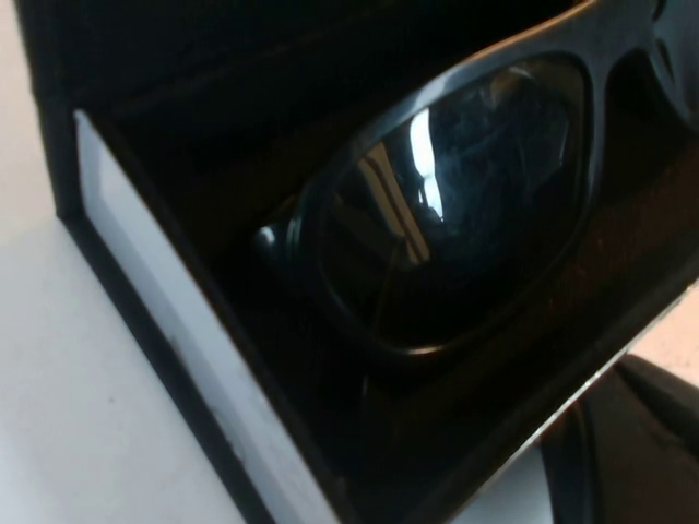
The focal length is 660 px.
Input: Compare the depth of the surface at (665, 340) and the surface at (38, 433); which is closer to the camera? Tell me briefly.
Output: The surface at (38, 433) is closer to the camera.
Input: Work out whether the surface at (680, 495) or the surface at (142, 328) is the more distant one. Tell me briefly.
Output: The surface at (142, 328) is further.
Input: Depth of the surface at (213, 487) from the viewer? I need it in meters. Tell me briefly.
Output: 0.104 m, roughly.
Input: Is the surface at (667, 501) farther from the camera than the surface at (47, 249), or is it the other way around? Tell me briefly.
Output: The surface at (47, 249) is more distant.
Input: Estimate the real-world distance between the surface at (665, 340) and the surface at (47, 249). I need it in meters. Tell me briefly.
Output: 0.117 m or so.
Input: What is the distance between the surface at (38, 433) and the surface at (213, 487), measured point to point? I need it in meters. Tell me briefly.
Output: Best guess: 0.027 m.
